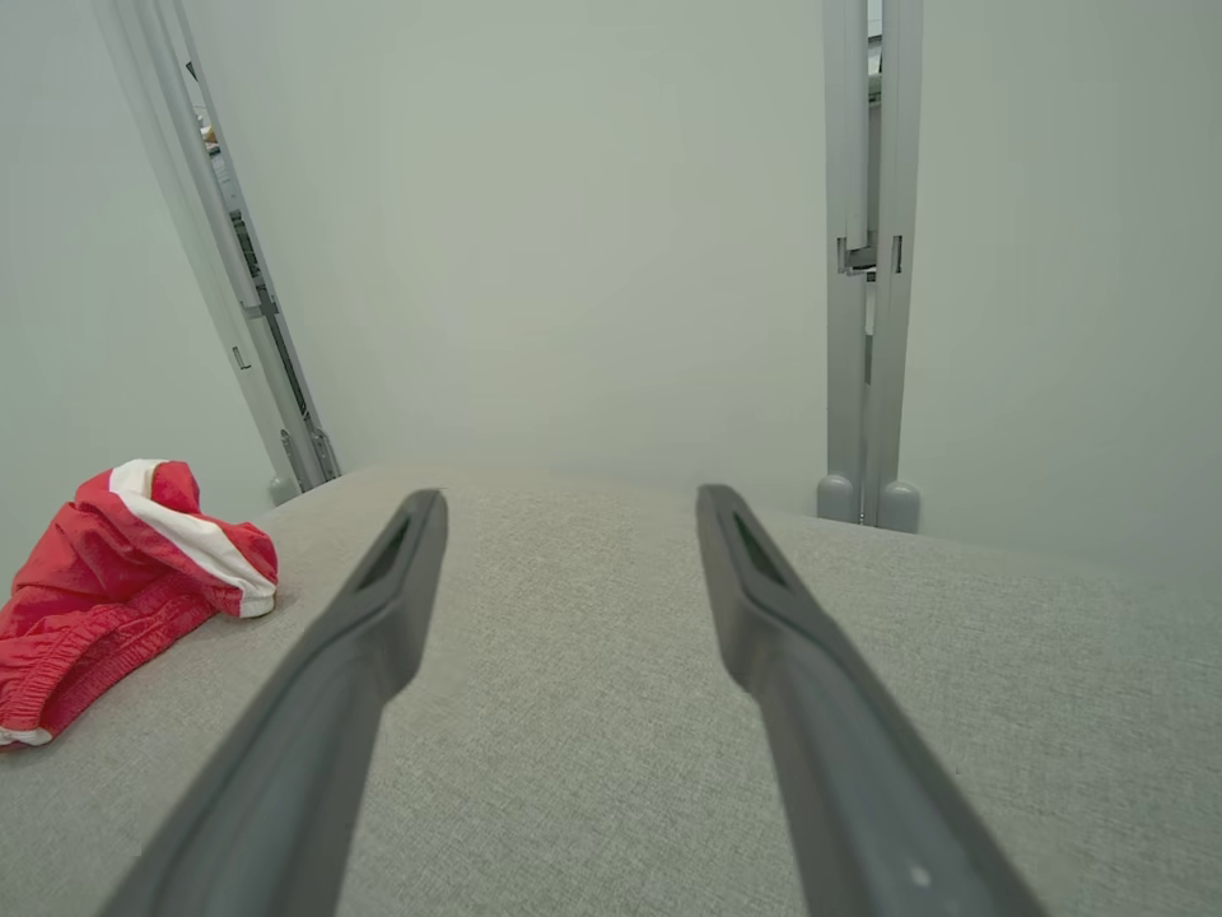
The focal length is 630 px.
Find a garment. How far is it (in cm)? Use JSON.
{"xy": [138, 564], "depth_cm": 41.7}
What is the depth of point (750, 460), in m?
0.784
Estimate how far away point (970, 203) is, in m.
0.549
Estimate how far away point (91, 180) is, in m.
0.790
